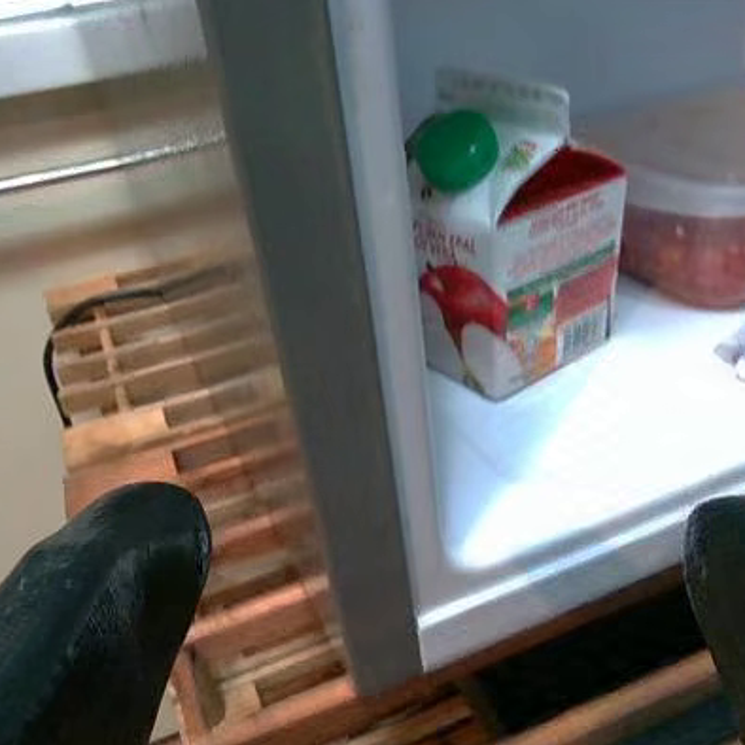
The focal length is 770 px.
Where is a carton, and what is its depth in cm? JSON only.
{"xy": [513, 265], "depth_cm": 27.1}
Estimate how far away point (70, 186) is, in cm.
52.0
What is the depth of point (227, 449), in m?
0.361
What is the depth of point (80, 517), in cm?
8.5
